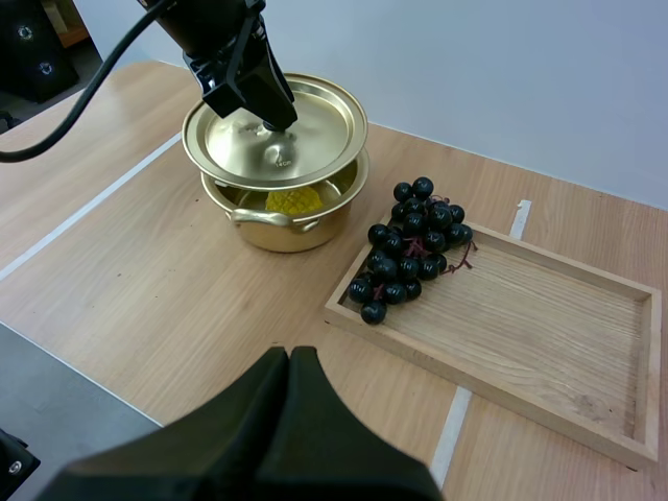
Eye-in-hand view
Distance from point <197, 313> to the wooden tray located at <543, 334>? Report lengths in m.
=> 0.309 meters
Distance from point <31, 130> to point <438, 406>? Report lengths in m.
=> 0.632 meters
Distance from point <586, 249> to point <617, 159>? Report lengths in m.
=> 0.116 meters
Distance from point <33, 218> to point <292, 333>? Report lengths in m.
=> 0.334 meters
Which is further into the scene, point <586, 249> or the wooden tray located at <543, 334>?
=> point <586, 249>
Let me know the depth of point <33, 218>. Report lengths in m.
=> 0.451 meters
I need to know which of point <438, 406> and point <197, 313> is farther from the camera.
=> point <197, 313>
